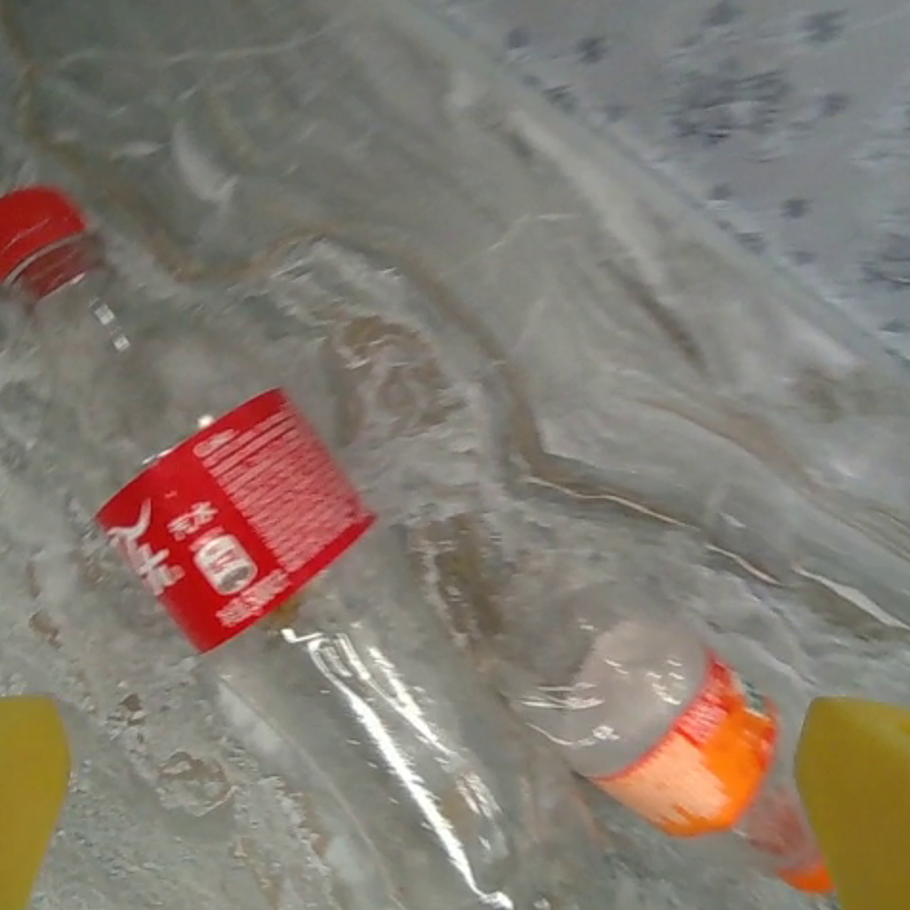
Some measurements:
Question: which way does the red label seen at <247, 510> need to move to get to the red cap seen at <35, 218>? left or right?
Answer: left

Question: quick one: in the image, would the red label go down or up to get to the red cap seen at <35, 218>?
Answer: up

